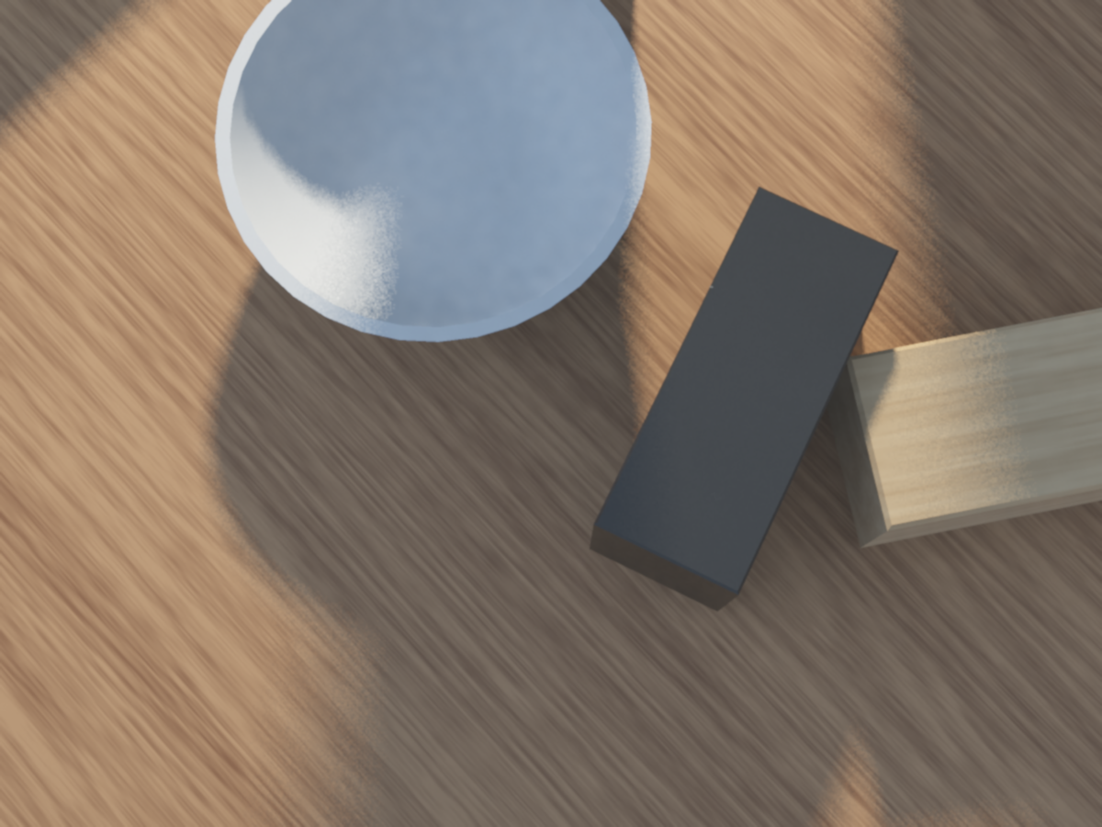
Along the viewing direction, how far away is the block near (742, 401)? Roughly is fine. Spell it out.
Thirty centimetres

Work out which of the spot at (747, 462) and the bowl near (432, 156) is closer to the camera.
The spot at (747, 462)

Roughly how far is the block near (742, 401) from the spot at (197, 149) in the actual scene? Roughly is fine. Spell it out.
Fourteen centimetres

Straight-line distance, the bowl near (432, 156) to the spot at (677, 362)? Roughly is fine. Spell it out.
Eight centimetres

